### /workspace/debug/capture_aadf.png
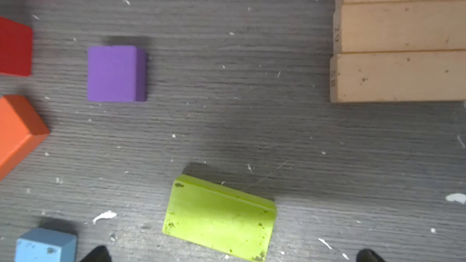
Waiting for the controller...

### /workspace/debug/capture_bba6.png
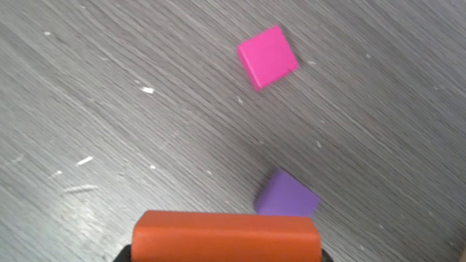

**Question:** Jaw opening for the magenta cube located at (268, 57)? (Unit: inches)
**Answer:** 1.3

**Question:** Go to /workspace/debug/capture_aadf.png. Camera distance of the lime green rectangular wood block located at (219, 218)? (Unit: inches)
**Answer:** 5.7

